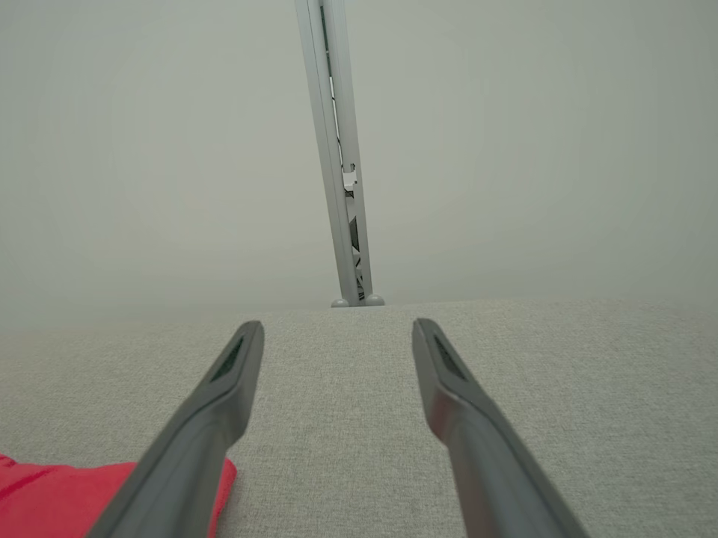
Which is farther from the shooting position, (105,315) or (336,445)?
(105,315)

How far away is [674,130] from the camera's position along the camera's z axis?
2.007 ft

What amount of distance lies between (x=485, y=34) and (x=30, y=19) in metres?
0.76

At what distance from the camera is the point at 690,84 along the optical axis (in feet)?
1.91

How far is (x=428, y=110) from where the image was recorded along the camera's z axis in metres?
0.63

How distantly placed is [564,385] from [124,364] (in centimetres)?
42.2

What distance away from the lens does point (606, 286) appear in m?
0.73

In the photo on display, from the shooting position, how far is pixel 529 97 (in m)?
0.61

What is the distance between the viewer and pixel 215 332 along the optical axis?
1.434ft

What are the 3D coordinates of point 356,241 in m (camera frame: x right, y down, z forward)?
(-0.005, -0.054, 0.740)

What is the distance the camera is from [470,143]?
2.118ft

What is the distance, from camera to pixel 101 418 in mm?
302

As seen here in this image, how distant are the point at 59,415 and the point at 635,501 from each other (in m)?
0.43

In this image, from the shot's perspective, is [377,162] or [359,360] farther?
[377,162]

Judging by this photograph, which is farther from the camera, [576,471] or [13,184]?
[13,184]

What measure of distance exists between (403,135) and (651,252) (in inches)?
19.72

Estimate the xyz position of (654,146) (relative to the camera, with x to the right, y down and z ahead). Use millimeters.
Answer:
(481, -201, 625)

